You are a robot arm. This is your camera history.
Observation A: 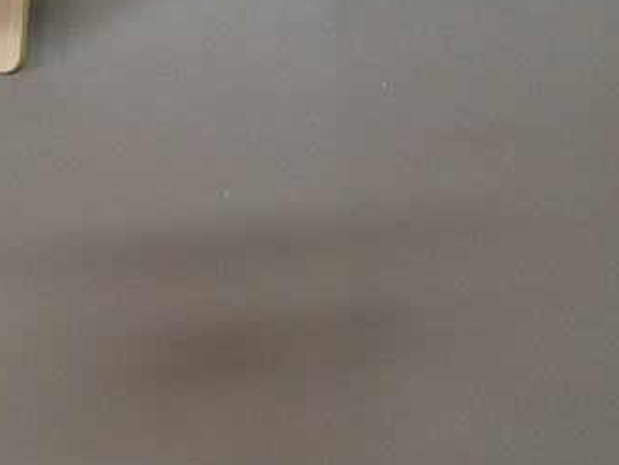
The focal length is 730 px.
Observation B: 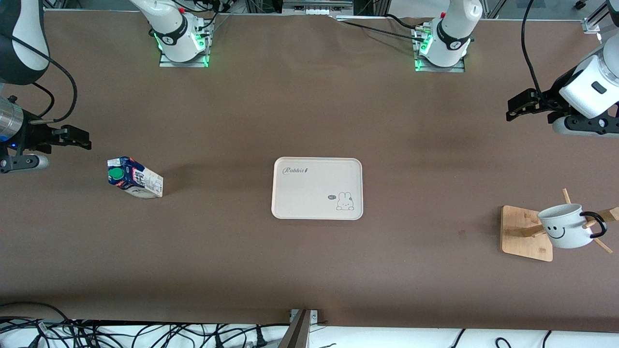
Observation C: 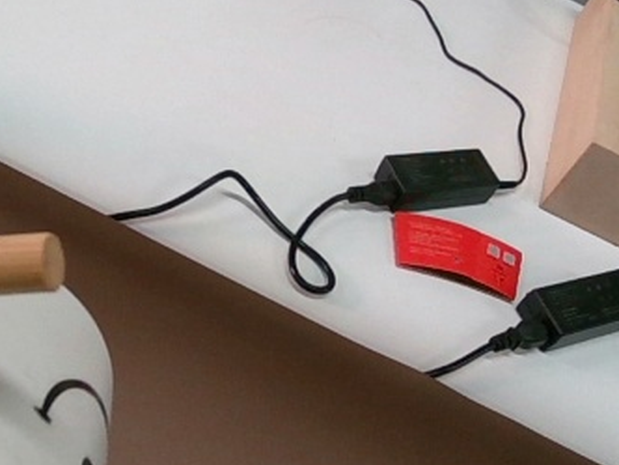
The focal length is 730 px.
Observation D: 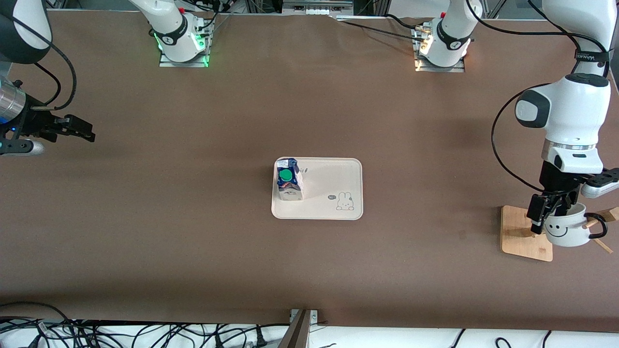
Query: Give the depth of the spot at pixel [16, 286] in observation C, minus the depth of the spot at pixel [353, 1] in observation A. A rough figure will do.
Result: -17in.
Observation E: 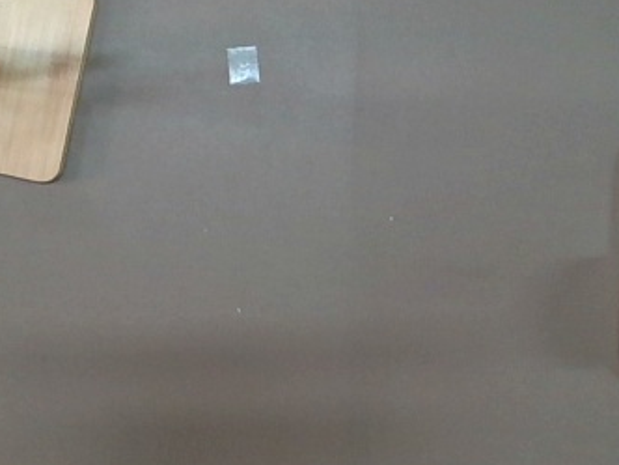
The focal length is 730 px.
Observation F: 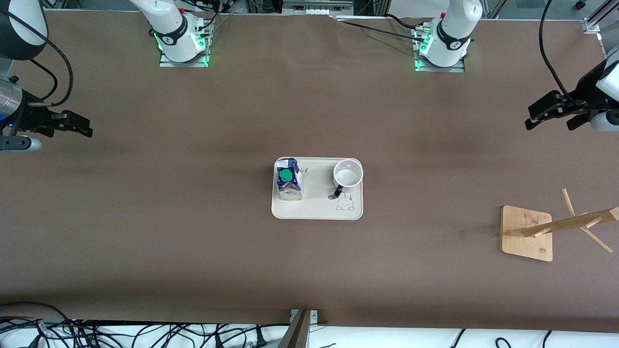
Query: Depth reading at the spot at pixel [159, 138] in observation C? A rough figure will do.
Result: ~24in.
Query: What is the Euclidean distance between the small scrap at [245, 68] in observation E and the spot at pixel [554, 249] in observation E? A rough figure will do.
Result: ~12in.
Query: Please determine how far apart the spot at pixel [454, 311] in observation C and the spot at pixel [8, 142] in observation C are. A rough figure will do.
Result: ~15in.
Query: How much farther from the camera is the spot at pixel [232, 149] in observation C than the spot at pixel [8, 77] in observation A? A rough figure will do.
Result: 3in.
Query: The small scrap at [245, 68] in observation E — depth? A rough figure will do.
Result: ~23in.
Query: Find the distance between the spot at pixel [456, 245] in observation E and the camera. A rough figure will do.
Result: ~24in.
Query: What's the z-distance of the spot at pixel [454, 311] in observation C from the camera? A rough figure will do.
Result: ~23in.
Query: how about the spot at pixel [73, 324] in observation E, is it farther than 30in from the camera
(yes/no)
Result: No.
